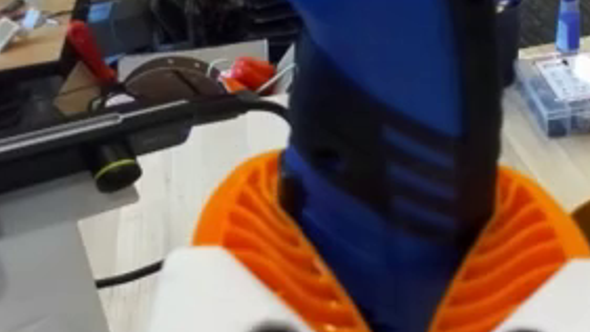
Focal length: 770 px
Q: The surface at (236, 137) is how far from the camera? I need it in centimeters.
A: 87.8cm
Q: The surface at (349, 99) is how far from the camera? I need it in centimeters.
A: 16.2cm
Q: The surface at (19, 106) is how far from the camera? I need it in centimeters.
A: 119.9cm
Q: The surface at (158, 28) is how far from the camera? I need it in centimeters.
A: 240.8cm
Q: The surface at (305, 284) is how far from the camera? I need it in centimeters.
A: 15.7cm
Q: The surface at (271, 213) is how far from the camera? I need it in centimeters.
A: 17.3cm
